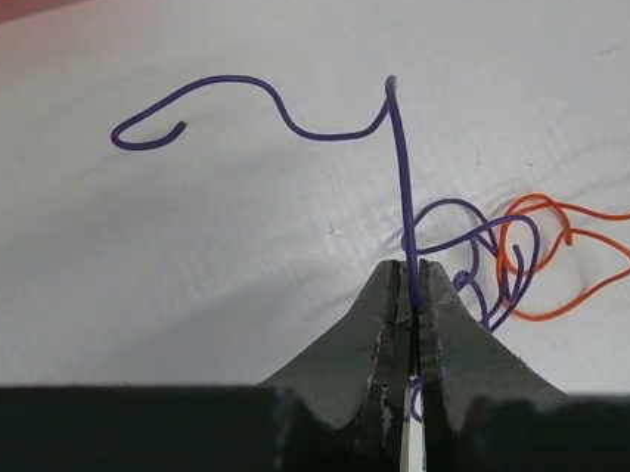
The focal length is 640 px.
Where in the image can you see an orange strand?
[615,219]

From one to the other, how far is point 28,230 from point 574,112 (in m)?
0.197

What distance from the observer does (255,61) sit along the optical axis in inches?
8.97

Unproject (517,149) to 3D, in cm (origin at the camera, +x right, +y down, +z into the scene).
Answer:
(7.7, -3.3, 23.4)

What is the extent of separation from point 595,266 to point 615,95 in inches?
2.73

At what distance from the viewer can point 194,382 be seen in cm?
22.1

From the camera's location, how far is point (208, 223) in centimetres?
22.4

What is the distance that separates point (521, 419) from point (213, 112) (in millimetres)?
205

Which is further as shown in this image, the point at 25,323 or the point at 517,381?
the point at 25,323

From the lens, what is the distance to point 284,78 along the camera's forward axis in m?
0.228

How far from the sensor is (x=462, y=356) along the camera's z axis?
0.088m

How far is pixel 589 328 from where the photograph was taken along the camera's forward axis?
23.3cm

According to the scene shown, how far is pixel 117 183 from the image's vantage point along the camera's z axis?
0.222 meters

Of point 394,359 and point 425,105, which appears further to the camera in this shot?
point 425,105

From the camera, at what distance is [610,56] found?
23.9 centimetres

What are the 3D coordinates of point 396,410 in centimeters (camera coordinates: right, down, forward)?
(1.0, 2.1, 7.9)

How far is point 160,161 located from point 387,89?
8.2 centimetres
